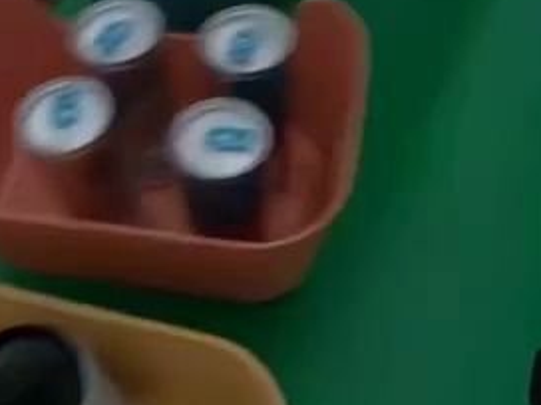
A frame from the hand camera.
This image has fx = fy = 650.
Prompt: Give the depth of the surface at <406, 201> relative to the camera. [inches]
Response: approx. 18.7 in

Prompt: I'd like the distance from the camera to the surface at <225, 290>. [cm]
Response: approx. 41.4 cm

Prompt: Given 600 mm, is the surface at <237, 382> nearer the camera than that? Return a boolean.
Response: true

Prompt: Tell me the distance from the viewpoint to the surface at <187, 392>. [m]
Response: approx. 0.357 m

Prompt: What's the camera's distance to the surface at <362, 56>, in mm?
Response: approx. 409 mm

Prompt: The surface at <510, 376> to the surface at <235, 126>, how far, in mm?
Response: approx. 233 mm

